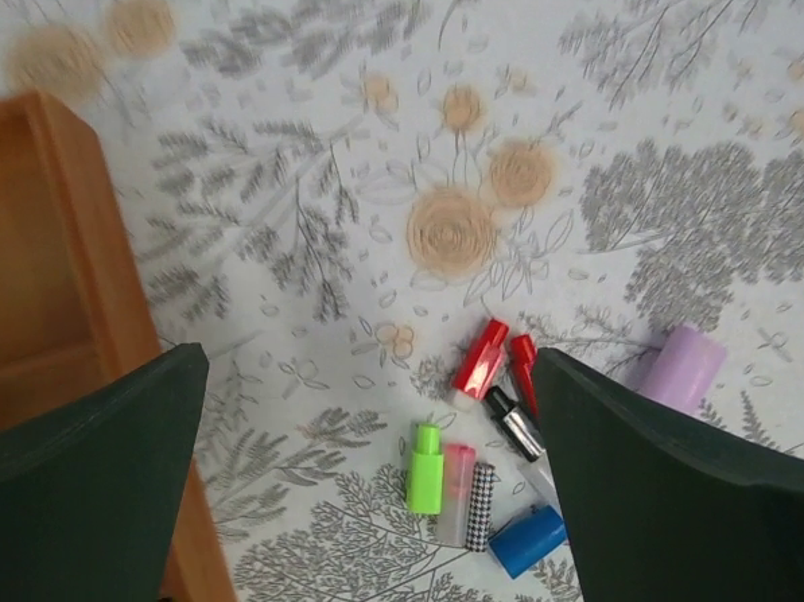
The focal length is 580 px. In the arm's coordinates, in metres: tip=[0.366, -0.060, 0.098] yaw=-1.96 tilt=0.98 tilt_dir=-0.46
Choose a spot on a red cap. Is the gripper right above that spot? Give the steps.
Red cap: pixel (485, 353)
Spot straight below the gripper: (349, 353)
Offset right in the picture ≈ 0.055 m
Offset up in the picture ≈ 0.000 m
Picture right, in the arm's axes = (cos(yaw), sin(yaw)) = (cos(-1.96), sin(-1.96)) = (-0.379, -0.925)
Picture up, in the arm's axes = (-sin(yaw), cos(yaw)) = (0.925, -0.379)
Move = offset right × picture right + offset up × picture up = 0.055 × (-0.379, -0.925) + 0.000 × (0.925, -0.379) = (-0.021, -0.051) m
New position = tip + move = (0.366, -0.060) + (-0.021, -0.051) = (0.345, -0.111) m
Length of the move = √((-0.021)² + (-0.051)²) = 0.055 m
Lined up (within 0.02 m)? 0.055 ≥ 0.02, so no
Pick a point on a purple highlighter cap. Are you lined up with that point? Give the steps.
Purple highlighter cap: pixel (692, 356)
Spot straight below the gripper: (349, 353)
Offset right in the picture ≈ 0.141 m
Offset up in the picture ≈ -0.002 m
Picture right, in the arm's axes = (cos(yaw), sin(yaw)) = (cos(-1.96), sin(-1.96)) = (-0.379, -0.925)
Picture up, in the arm's axes = (-sin(yaw), cos(yaw)) = (0.925, -0.379)
Move = offset right × picture right + offset up × picture up = 0.141 × (-0.379, -0.925) + (-0.002) × (0.925, -0.379) = (-0.055, -0.130) m
New position = tip + move = (0.366, -0.060) + (-0.055, -0.130) = (0.311, -0.190) m
Length of the move = √((-0.055)² + (-0.130)²) = 0.141 m
Lined up (within 0.02 m)? 0.141 ≥ 0.02, so no
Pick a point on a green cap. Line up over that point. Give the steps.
Green cap: pixel (426, 466)
Spot straight below the gripper: (349, 353)
Offset right in the picture ≈ 0.031 m
Offset up in the picture ≈ -0.046 m
Picture right, in the arm's axes = (cos(yaw), sin(yaw)) = (cos(-1.96), sin(-1.96)) = (-0.379, -0.925)
Picture up, in the arm's axes = (-sin(yaw), cos(yaw)) = (0.925, -0.379)
Move = offset right × picture right + offset up × picture up = 0.031 × (-0.379, -0.925) + (-0.046) × (0.925, -0.379) = (-0.054, -0.011) m
New position = tip + move = (0.366, -0.060) + (-0.054, -0.011) = (0.312, -0.071) m
Length of the move = √((-0.054)² + (-0.011)²) = 0.055 m
Lined up before moving (within 0.02 m)? 0.055 ≥ 0.02, so no
